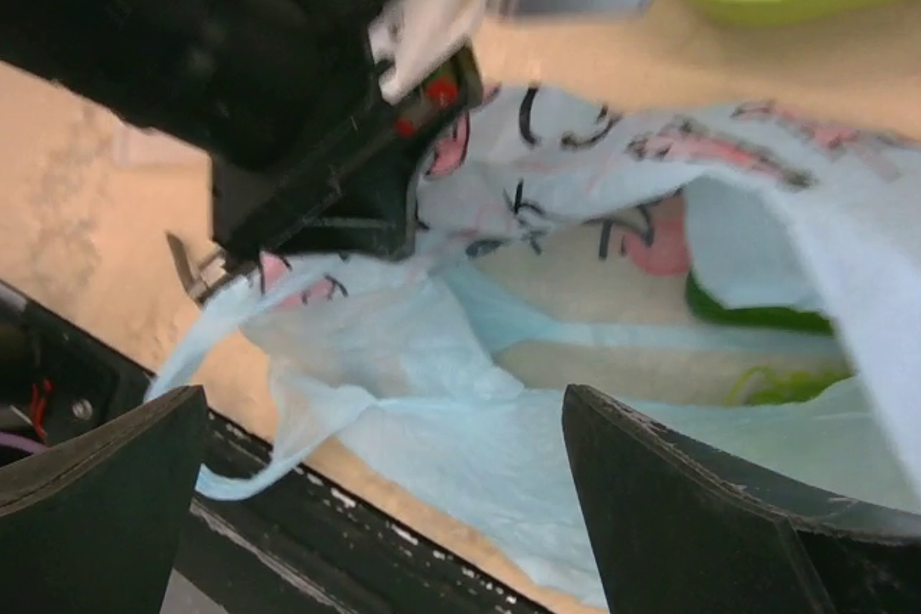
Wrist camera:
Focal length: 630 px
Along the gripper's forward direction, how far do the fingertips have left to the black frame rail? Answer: 0.063 m
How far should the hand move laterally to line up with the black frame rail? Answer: Right: 0.018 m
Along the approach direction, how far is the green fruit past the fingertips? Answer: 0.120 m
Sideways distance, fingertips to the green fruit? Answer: Right: 0.186 m
